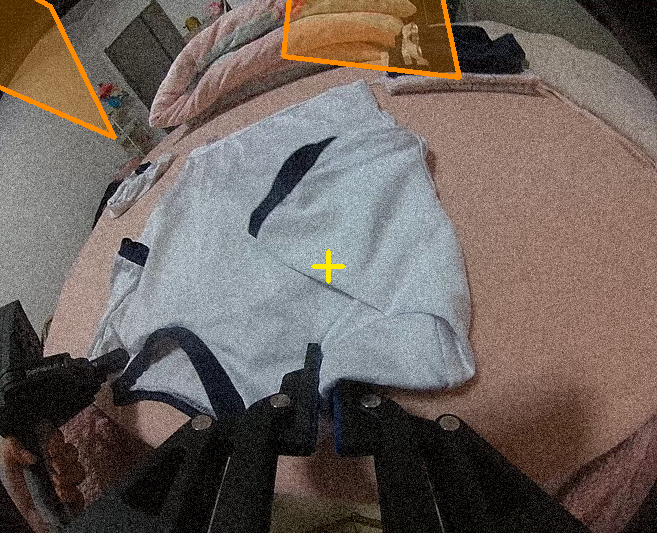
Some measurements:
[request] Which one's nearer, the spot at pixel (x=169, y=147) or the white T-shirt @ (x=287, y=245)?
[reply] the white T-shirt @ (x=287, y=245)
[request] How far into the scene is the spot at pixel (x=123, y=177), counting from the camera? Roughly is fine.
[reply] 1532mm
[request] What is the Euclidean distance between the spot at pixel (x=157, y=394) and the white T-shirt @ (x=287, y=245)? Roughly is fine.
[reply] 147mm
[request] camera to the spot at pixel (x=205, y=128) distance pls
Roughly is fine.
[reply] 623mm
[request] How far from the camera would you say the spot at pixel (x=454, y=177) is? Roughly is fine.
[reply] 156mm
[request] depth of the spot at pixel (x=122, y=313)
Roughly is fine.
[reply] 202mm
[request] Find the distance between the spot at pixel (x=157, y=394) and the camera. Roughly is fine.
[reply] 145mm
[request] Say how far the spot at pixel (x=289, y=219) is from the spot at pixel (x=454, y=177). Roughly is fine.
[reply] 123mm
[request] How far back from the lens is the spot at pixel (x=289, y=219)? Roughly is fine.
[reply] 144mm
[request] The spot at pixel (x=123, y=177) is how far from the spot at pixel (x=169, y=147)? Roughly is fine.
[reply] 1443mm
